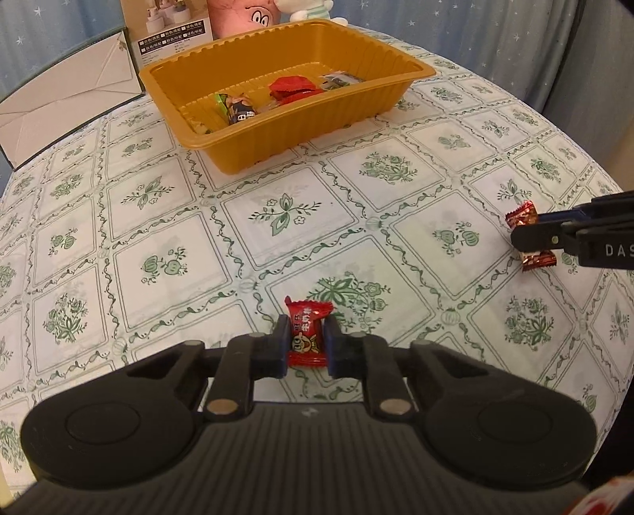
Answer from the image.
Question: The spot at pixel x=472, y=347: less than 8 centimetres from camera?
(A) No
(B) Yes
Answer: (A)

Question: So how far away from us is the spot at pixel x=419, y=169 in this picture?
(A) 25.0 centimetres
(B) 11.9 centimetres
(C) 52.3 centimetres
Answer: (A)

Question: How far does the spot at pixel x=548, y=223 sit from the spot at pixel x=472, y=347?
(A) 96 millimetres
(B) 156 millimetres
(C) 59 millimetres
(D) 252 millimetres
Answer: (A)

